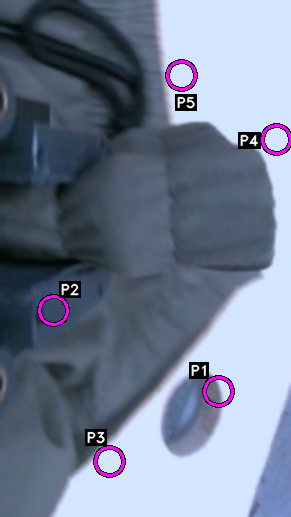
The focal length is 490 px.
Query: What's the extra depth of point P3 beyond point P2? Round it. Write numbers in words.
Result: Twenty centimetres.
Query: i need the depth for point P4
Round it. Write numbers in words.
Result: Thirty-three centimetres.
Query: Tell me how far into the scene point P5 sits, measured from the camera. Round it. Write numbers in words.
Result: Twenty-seven centimetres.
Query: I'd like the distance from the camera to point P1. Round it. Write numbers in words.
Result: Thirty-three centimetres.
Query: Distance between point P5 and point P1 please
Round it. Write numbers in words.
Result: Twenty centimetres.
